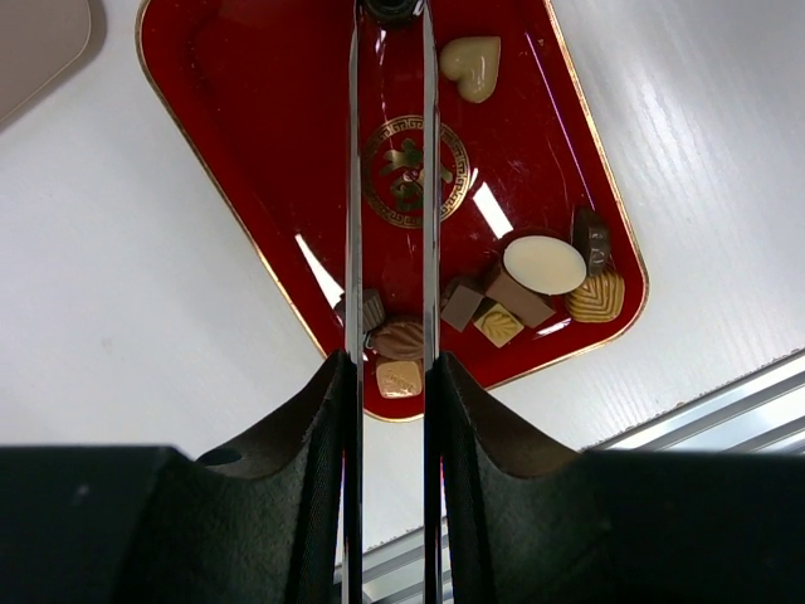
A hand reaching in from which edge of the photo is less likely to knock the red tray at (247, 74), right or left?
A: left B: right

B

If this picture were rotated 90 degrees clockwise, which of the gold emblem or the cream heart would be further left?
A: the gold emblem B: the cream heart

A

